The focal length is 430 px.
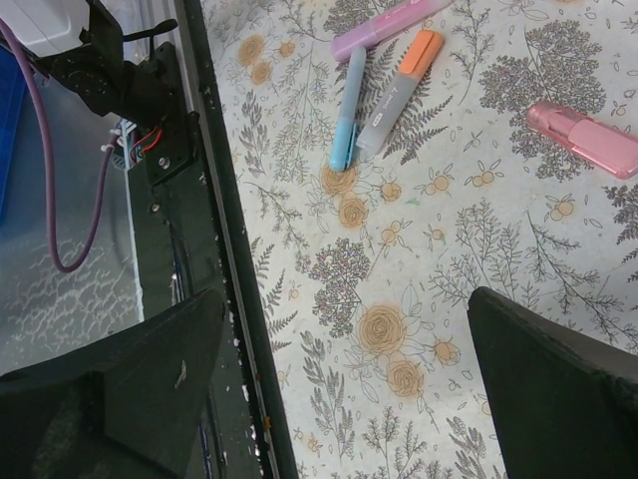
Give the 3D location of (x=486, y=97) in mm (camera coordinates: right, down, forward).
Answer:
(137, -116, 342)

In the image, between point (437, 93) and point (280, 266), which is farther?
point (280, 266)

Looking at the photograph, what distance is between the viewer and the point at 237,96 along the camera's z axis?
1.642ft

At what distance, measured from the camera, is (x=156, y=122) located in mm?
540

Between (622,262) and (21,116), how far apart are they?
911 mm

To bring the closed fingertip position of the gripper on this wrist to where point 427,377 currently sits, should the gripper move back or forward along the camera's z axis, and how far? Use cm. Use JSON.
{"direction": "forward", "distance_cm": 16.8}

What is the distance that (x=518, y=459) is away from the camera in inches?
4.08

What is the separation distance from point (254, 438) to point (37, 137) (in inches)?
25.12

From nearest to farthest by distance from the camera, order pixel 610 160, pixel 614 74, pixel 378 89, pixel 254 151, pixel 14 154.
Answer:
1. pixel 610 160
2. pixel 614 74
3. pixel 378 89
4. pixel 254 151
5. pixel 14 154

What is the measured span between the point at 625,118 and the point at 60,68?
496mm

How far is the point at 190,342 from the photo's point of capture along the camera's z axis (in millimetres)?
120

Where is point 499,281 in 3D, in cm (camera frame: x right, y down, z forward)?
(13.2, 3.1, 30.5)

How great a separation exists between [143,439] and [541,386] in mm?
87

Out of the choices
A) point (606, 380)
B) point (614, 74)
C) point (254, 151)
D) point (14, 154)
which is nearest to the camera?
point (606, 380)

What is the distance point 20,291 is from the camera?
649mm

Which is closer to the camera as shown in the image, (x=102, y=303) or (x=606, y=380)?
(x=606, y=380)

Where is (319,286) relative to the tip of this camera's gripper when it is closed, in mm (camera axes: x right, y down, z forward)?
(-8, 22, 236)

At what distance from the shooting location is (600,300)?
0.269 m

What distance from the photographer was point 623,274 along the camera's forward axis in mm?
265

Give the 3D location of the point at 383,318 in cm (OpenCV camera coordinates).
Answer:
(5.2, 6.4, 34.6)

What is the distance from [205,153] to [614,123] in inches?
15.86

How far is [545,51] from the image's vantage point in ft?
1.067

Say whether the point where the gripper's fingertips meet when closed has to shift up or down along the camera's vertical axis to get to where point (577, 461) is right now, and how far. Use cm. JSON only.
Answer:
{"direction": "down", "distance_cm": 2.1}

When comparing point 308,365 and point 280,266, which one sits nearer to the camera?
point 308,365

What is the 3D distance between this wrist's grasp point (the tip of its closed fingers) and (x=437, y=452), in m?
0.215

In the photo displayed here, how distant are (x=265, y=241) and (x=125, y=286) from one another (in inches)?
8.13

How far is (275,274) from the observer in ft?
1.355
